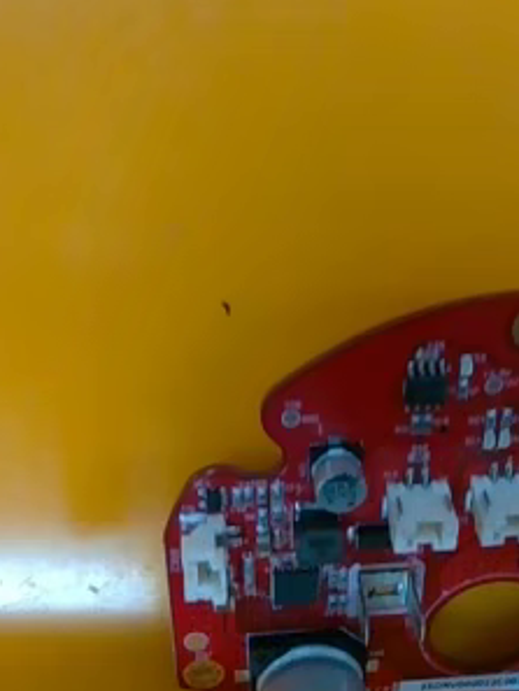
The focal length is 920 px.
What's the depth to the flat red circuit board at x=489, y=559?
5 inches

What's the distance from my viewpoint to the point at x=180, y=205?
4 inches

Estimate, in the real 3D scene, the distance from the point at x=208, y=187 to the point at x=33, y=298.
1 inch

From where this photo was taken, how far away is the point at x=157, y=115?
4 inches

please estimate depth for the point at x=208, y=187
4 inches

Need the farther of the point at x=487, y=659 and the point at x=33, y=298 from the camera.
the point at x=487, y=659

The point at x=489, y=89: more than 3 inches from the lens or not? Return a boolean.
true

